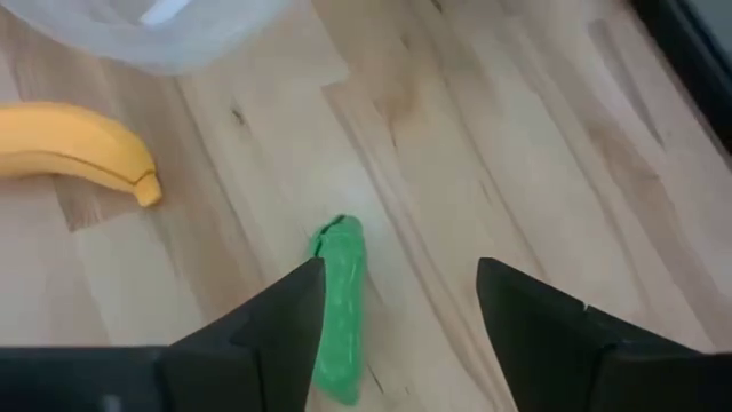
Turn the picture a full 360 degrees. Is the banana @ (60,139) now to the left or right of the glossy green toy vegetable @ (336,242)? left
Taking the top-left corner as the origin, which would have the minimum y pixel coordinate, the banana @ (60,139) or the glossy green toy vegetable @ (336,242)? the banana
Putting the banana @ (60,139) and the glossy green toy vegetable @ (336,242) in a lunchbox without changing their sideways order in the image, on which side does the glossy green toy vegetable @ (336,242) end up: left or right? right
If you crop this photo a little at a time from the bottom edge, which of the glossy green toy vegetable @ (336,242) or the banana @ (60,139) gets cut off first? the glossy green toy vegetable
